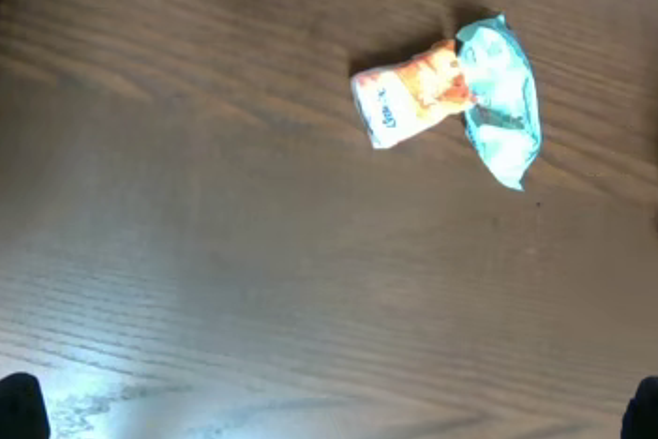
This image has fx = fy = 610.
### how far in front of the tool tip is the teal packet near (503, 117), along the approach
Give it in m. A rough figure will do. Digits only.
0.32

### For this frame, decide whether the end effector is aligned with the orange packet near (411, 92) to within 0.03 metres. Answer yes or no.
No

### How big is the sideways gap from the hand to the teal packet near (503, 117), and which way, in m? A rough figure will do. Digits only. Count right as positive.
0.12

### Project the fingertip-to-orange packet near (411, 92) vector onto the approach axis: how long is it, in m? A rough figure will do. Digits only.
0.32

